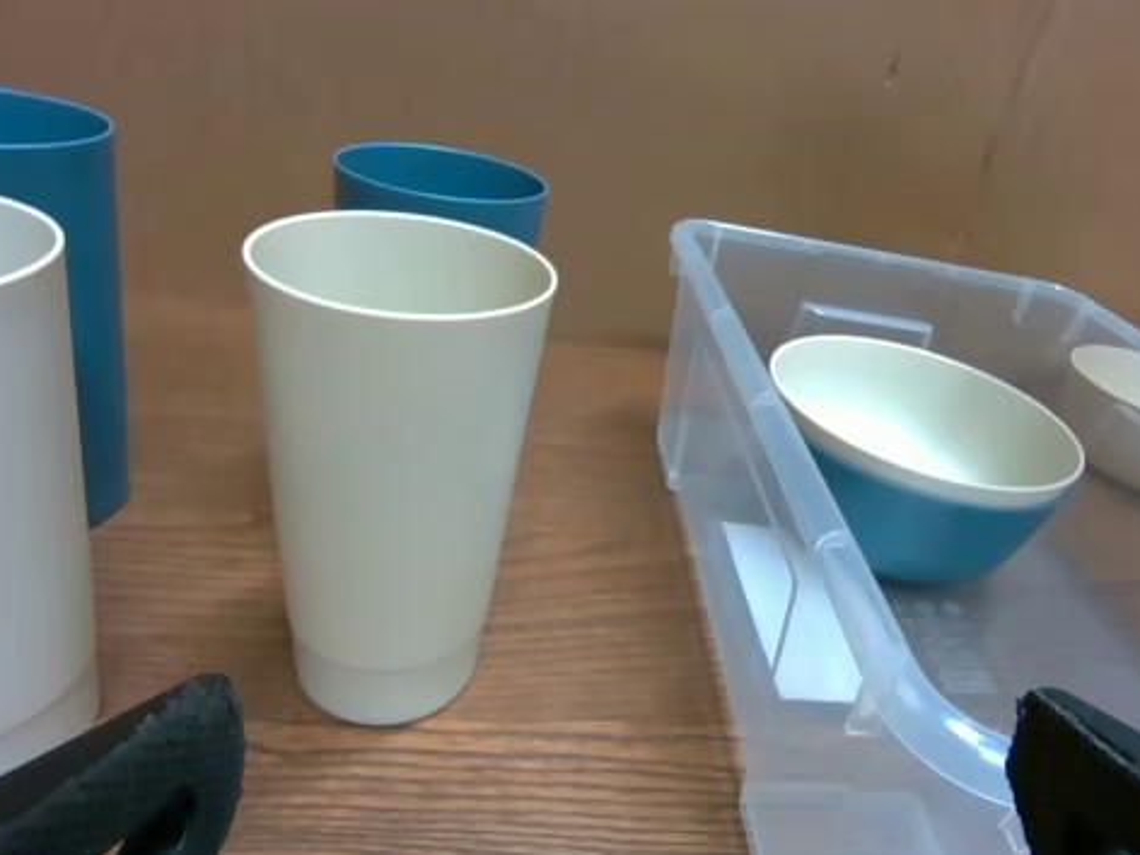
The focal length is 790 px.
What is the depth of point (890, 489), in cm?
36.1
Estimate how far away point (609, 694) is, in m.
0.320
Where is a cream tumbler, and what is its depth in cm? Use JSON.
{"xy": [419, 508], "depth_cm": 23.2}
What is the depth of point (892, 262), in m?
0.488
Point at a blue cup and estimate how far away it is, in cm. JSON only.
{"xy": [6, 160], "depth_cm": 25.6}
